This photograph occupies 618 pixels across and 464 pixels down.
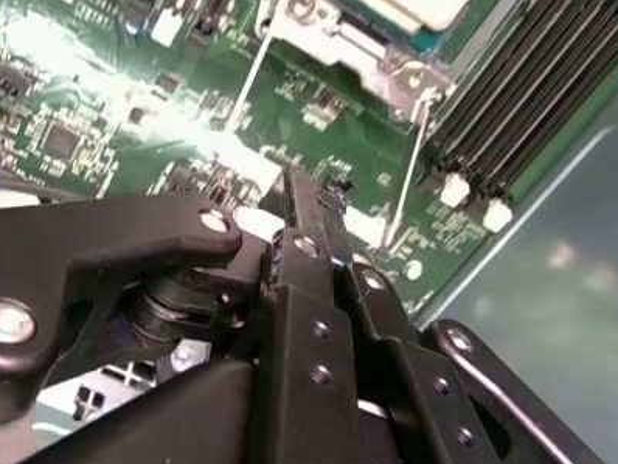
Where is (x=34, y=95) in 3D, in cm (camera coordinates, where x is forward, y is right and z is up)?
(21.1, -9.7, 4.9)

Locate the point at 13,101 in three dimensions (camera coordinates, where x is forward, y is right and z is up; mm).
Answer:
(211, -105, 47)

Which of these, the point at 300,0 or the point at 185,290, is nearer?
the point at 185,290

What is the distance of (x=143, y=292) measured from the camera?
10.3cm

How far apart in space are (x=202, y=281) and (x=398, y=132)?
0.141 meters

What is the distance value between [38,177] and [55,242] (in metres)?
0.160

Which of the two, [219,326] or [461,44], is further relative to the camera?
[461,44]

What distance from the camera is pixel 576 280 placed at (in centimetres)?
20.7

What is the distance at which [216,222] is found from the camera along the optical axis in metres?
0.113

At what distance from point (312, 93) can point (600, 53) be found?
100mm

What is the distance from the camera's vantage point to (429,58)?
21.3cm

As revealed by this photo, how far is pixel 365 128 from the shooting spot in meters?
0.228

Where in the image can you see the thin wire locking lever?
(410, 166)

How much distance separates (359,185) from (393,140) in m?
0.021

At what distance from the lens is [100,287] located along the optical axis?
89mm

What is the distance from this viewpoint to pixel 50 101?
0.212 metres

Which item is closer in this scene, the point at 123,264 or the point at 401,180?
the point at 123,264

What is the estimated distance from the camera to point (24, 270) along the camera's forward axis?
7.4 centimetres
